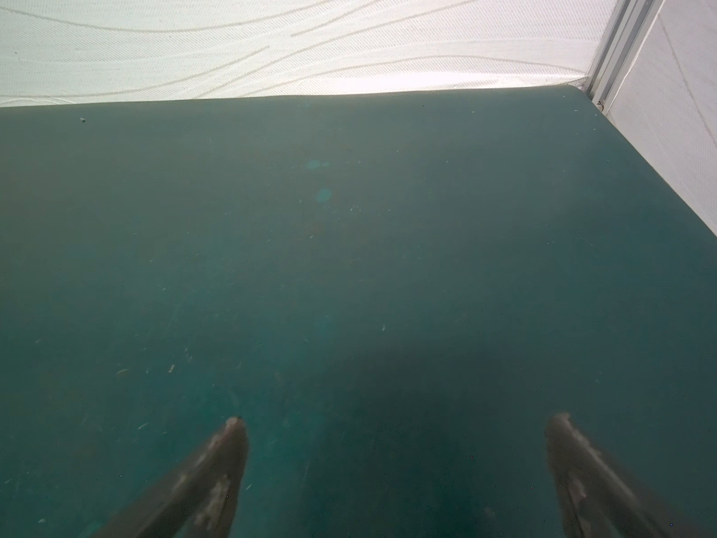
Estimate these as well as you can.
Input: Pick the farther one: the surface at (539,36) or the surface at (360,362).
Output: surface at (539,36)
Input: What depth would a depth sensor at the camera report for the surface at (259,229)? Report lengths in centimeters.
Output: 25.6
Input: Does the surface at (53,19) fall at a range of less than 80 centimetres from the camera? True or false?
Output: True.
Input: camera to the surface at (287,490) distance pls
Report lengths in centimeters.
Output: 15.1
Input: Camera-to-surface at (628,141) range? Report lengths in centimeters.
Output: 30.6
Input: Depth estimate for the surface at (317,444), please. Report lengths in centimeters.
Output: 16.1
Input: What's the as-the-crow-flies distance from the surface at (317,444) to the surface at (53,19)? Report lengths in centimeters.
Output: 48.5
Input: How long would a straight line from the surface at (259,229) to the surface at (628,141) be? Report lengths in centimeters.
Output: 39.9
